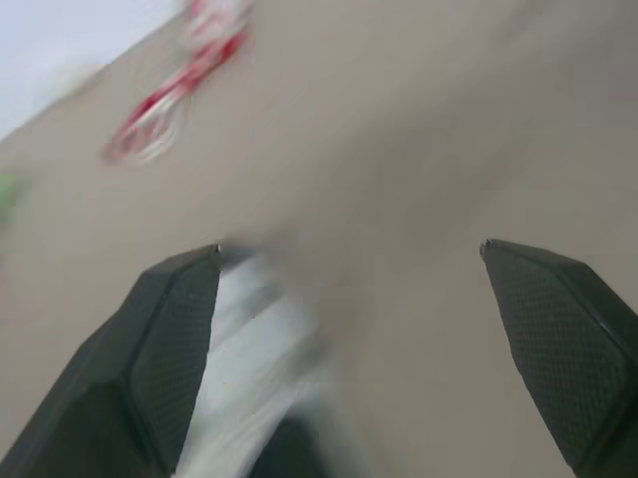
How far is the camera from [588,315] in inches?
2.54

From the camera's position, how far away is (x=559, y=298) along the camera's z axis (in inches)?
2.81

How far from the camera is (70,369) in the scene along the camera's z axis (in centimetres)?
5.9

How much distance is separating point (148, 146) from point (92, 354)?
0.407 meters

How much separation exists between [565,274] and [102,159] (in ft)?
1.552

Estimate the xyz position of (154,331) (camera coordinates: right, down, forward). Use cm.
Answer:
(-2.7, 1.5, 6.3)

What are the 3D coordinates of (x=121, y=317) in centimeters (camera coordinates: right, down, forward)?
(-3.3, 1.3, 6.5)

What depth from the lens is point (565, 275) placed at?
2.84 inches

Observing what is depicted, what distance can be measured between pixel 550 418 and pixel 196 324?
0.242ft

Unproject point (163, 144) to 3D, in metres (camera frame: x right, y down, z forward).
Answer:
(-0.166, -0.099, 0.412)

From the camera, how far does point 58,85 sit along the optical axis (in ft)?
1.782

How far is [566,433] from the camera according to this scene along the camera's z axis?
70mm

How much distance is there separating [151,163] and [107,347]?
0.382 m

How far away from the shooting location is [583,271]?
0.073 metres

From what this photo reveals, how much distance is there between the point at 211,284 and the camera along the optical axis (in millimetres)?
94

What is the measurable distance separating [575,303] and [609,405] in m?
0.017

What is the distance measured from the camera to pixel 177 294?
0.073m

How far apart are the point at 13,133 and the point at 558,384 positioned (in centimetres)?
68.2
